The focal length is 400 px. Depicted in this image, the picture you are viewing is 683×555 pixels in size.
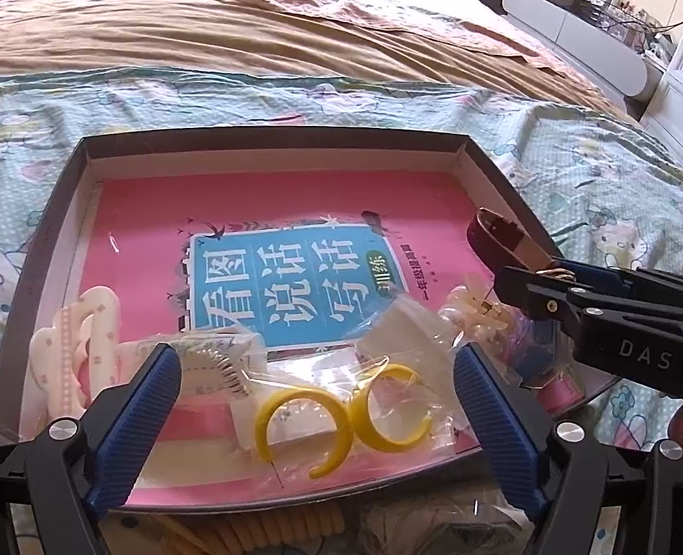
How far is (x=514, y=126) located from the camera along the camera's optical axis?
40.2cm

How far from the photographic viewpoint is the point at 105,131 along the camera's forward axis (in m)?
0.28

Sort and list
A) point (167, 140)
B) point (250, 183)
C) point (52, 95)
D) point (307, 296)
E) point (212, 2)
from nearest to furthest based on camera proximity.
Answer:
point (307, 296), point (167, 140), point (250, 183), point (52, 95), point (212, 2)

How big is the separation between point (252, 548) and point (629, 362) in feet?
0.50

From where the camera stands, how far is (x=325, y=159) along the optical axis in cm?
28.9

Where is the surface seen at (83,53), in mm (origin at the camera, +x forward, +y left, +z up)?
(395, 350, 301)

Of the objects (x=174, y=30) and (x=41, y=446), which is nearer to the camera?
(x=41, y=446)

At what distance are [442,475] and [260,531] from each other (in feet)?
0.24

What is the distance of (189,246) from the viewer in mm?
224

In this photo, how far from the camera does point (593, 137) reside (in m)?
0.48

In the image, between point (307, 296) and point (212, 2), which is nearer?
point (307, 296)

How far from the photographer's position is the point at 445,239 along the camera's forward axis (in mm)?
271

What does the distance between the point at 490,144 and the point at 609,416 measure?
0.29m

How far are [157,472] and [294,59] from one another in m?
0.47

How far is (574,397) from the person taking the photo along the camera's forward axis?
204 mm

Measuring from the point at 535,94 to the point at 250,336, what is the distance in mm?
604

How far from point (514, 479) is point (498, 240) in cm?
15.7

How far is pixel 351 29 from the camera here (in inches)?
22.28

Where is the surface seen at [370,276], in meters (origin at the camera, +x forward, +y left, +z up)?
(0.233, -0.017, 0.001)

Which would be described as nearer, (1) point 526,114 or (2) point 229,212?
(2) point 229,212

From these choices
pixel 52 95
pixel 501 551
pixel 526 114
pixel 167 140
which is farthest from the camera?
pixel 526 114

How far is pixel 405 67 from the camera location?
1.633 feet

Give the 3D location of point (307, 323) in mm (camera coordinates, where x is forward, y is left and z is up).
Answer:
(206, 18, -24)
